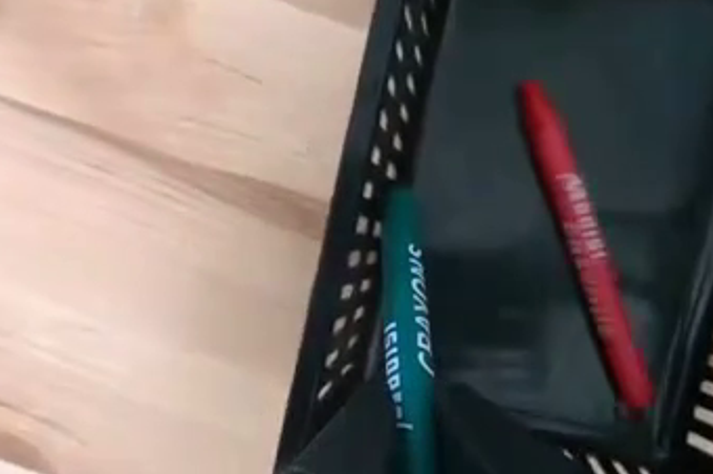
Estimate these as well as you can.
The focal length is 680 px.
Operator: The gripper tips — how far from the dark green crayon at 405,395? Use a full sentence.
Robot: The Euclidean distance from the gripper fingertips to the dark green crayon at 405,395 is 0.008m.
